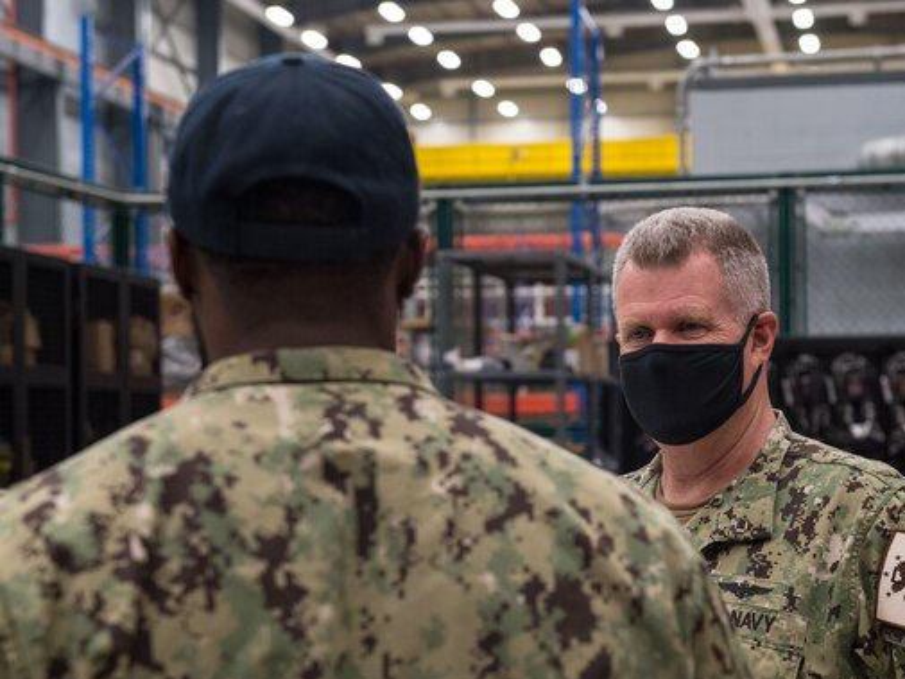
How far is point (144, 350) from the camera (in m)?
7.29
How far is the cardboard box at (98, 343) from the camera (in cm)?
693.6
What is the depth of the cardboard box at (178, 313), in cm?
833.6
